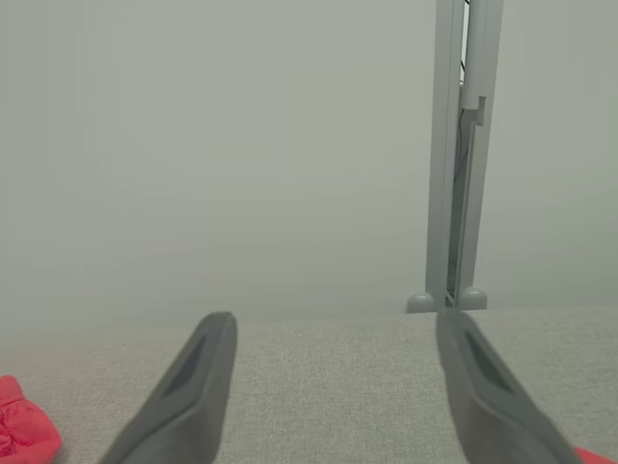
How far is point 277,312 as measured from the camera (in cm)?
72.4

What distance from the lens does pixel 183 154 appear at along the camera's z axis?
65.4cm

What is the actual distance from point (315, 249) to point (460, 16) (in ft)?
1.085

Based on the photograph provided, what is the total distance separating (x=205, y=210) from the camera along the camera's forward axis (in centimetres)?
67.8

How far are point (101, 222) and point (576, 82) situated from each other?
0.627m

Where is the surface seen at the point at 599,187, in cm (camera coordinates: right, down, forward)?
(38.2, -5.9, 64.2)

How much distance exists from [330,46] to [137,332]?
1.252 ft

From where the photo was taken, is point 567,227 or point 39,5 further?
point 567,227

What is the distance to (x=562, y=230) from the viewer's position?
668 mm

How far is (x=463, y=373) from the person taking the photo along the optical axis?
0.084m

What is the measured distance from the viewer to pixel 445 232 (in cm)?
67.6

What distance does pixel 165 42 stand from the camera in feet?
1.998

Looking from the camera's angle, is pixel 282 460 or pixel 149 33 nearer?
pixel 282 460

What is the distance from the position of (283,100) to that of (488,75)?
0.809 ft

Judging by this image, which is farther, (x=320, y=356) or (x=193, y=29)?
(x=193, y=29)

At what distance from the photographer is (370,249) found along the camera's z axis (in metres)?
0.686

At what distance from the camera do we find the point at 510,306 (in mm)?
713

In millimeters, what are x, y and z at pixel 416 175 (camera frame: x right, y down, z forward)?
(138, -71, 646)

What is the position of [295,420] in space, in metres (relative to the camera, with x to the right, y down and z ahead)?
(-0.008, 0.113, 0.291)

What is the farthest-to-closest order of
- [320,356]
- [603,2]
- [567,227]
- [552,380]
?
[567,227] > [603,2] > [320,356] > [552,380]

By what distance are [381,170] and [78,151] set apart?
0.381 m

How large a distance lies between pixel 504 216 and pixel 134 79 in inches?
19.48

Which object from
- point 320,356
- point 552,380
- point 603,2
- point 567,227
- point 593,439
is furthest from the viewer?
point 567,227
